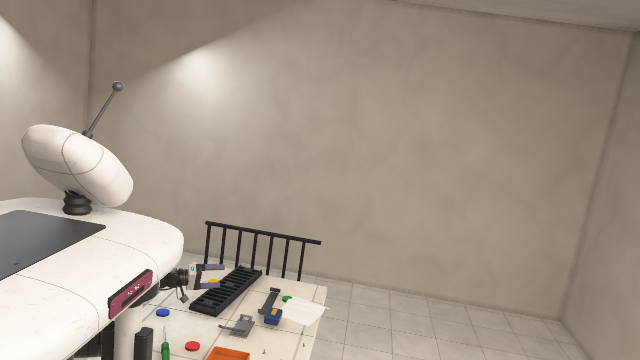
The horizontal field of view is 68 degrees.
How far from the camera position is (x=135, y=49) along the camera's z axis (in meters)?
4.28

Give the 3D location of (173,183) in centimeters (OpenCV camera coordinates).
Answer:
(-136.9, 3.3, 446.7)

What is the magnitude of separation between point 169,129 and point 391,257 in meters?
2.34

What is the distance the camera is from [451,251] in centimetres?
425.5

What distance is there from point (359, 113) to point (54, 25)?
8.441 feet

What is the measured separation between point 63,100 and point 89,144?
147.34 inches

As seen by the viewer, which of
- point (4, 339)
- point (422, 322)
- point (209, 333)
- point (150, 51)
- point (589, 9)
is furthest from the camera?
point (150, 51)

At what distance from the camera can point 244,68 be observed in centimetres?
418.9

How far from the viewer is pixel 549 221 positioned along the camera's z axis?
13.456 ft

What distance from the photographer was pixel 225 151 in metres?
4.35

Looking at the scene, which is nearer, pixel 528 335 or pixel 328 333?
pixel 328 333

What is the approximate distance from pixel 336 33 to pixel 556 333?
123.16 inches

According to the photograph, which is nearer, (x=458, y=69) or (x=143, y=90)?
(x=458, y=69)

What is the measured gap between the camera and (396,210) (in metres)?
4.25

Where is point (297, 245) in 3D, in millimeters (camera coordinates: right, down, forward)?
(-208, 607, 4425)

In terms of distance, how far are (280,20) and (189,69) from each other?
92.3cm

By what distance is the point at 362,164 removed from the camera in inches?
165.87

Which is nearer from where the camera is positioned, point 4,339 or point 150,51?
point 4,339

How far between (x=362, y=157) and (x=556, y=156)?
1.62 m

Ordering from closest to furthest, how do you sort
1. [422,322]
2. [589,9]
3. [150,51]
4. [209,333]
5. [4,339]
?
1. [4,339]
2. [209,333]
3. [589,9]
4. [422,322]
5. [150,51]

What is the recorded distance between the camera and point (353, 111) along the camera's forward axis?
4.14m

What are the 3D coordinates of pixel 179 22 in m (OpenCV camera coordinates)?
(-1.231, -1.380, 4.187)

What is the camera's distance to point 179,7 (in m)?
4.16
